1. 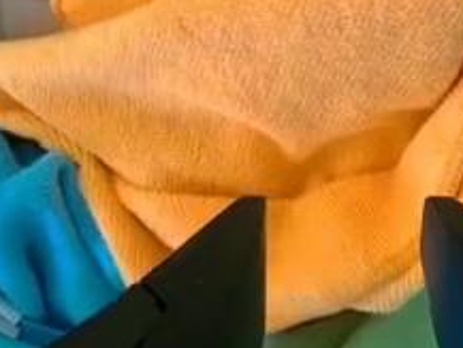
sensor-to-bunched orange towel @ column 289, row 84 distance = 201 mm.
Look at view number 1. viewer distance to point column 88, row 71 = 220 mm.
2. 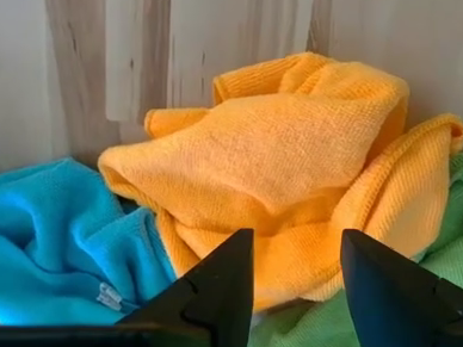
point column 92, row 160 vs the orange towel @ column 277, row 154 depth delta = 95 mm.
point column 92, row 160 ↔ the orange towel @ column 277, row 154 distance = 156 mm.
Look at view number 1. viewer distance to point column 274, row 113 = 213 mm.
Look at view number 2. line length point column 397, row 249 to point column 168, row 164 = 139 mm.
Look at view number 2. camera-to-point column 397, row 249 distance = 205 mm.
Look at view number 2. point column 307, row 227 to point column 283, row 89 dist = 84 mm.
